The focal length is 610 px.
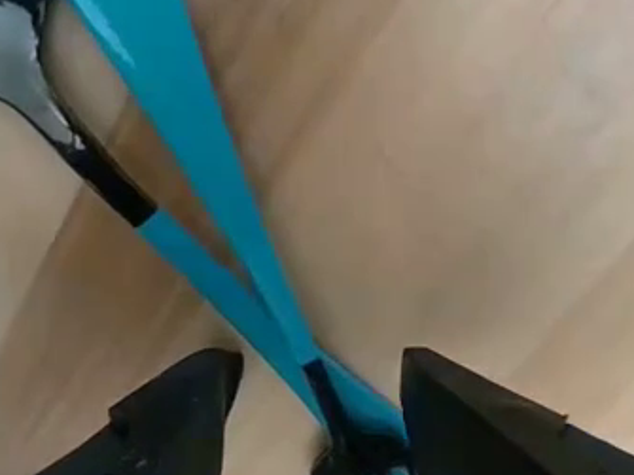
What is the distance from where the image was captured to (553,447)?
71 millimetres

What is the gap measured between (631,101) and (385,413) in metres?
0.061

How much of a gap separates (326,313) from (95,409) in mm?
39

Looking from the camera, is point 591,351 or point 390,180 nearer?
point 390,180

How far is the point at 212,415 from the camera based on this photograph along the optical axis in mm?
91

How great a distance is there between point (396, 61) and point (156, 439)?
55mm

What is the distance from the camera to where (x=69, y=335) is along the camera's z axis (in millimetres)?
85

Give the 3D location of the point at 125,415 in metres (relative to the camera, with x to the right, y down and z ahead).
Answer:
(-0.024, 0.023, 0.076)

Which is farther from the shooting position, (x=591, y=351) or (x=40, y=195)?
(x=591, y=351)

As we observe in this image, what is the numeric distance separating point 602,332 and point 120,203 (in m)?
0.083

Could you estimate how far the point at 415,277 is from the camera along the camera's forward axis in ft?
0.303

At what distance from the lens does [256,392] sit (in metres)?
0.098

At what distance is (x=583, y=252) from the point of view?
99 mm

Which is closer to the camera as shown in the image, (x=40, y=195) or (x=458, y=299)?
(x=40, y=195)

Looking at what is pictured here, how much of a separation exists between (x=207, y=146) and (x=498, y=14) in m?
0.040

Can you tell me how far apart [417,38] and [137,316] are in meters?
0.053

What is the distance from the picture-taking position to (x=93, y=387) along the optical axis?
0.090m

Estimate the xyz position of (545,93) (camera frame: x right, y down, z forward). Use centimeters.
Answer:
(3.1, -1.9, 8.8)

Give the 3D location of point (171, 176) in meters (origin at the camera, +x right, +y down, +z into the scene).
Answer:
(-0.019, -0.008, 0.078)

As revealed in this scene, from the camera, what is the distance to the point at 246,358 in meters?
0.094

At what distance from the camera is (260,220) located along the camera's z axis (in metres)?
0.082
